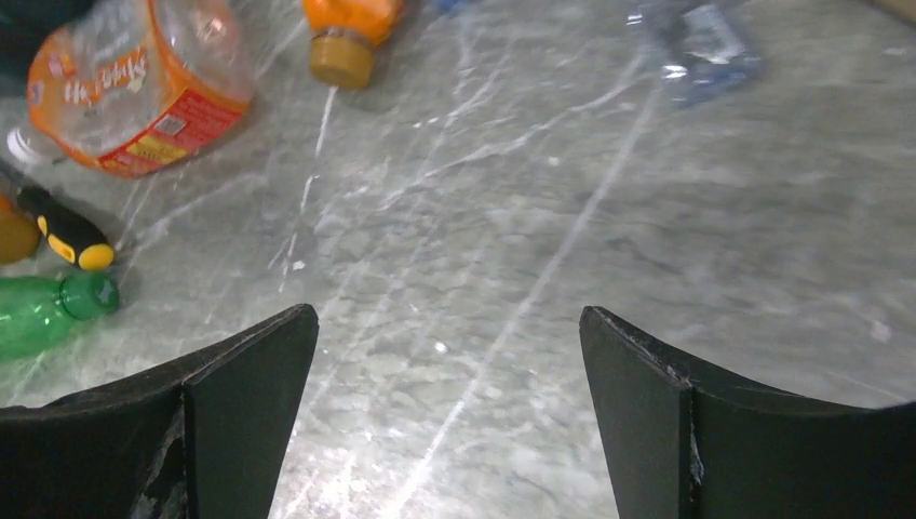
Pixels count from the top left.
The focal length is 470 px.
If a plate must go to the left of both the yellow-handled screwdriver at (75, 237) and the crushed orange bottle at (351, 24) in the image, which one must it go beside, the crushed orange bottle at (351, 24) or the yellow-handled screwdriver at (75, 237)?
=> The yellow-handled screwdriver.
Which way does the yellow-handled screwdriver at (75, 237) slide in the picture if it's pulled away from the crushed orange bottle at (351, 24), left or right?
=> Left.
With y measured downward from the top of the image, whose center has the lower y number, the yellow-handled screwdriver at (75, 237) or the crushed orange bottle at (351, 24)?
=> The crushed orange bottle.
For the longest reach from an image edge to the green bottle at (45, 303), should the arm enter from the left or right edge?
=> Right.
